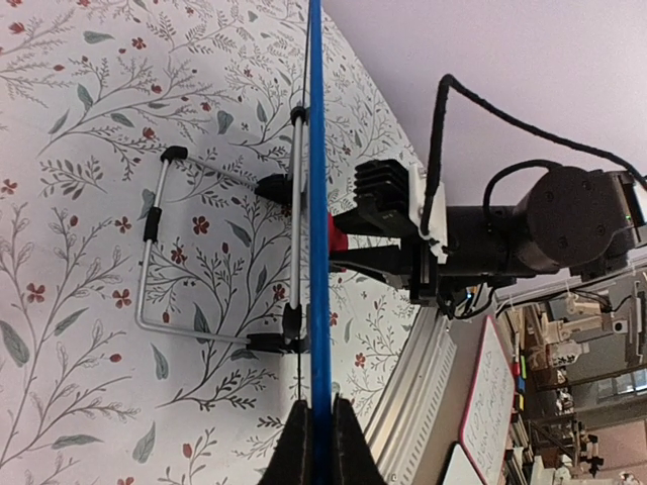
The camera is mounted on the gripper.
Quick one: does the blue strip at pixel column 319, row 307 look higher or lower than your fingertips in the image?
Higher
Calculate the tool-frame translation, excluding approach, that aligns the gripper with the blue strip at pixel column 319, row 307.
1 millimeter to the left, 27 millimeters up
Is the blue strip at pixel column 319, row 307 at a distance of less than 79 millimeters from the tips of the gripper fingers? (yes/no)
Yes
